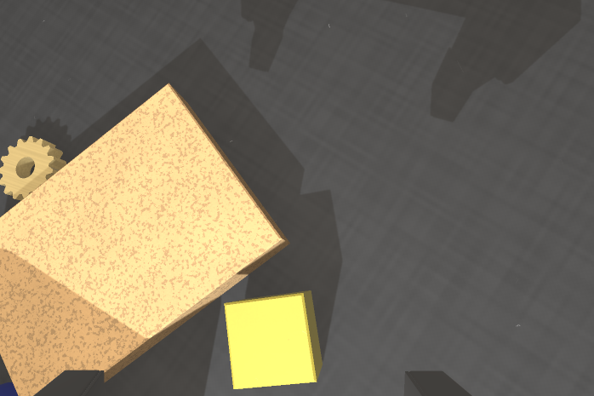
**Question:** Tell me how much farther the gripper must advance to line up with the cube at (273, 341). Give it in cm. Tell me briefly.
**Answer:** About 5 cm, forward only.

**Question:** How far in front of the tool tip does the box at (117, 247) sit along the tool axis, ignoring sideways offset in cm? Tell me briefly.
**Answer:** About 8 cm along the axis.

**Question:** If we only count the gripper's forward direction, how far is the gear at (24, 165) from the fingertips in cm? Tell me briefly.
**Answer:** It's 13 cm.

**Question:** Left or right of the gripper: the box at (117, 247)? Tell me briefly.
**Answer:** Hmm, left.

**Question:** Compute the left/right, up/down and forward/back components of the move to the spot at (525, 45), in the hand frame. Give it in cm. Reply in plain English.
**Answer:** 13 cm to the right, 11 cm up and 9 cm forward in the hand's frame.

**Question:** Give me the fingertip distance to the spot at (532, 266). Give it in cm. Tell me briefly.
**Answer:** About 13 cm straight-line.

